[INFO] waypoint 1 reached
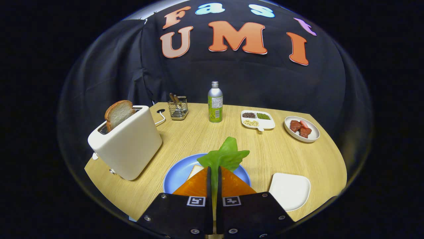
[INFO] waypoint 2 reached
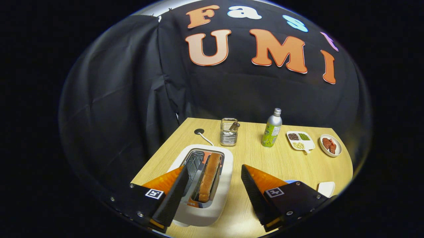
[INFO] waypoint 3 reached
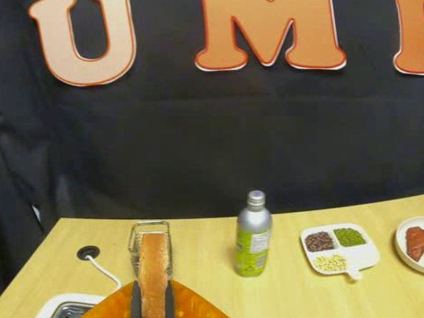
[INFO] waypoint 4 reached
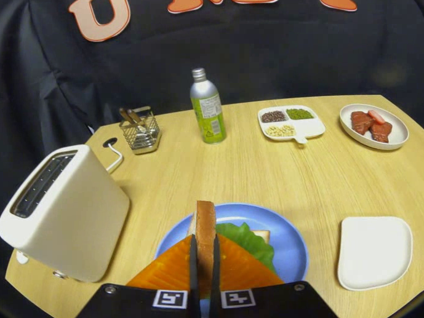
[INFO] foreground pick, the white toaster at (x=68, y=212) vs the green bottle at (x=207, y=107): white toaster
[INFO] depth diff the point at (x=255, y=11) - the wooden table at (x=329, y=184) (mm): 133
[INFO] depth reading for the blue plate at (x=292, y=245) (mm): 242
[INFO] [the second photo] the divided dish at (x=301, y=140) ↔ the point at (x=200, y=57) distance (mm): 828
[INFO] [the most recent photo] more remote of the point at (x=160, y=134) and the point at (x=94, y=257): point at (x=160, y=134)
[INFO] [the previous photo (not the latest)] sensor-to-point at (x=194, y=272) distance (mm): 544
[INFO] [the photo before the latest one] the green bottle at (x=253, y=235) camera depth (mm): 473
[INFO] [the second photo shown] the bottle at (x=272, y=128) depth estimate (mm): 392
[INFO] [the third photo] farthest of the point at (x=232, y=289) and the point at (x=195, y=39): point at (x=195, y=39)
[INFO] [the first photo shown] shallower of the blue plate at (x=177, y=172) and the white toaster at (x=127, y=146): white toaster
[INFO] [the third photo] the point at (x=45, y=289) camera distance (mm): 463
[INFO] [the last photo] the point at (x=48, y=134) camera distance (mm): 675
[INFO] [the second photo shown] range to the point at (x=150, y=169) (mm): 349
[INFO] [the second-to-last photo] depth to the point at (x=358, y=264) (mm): 509
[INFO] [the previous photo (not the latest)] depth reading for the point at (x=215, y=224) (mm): 707
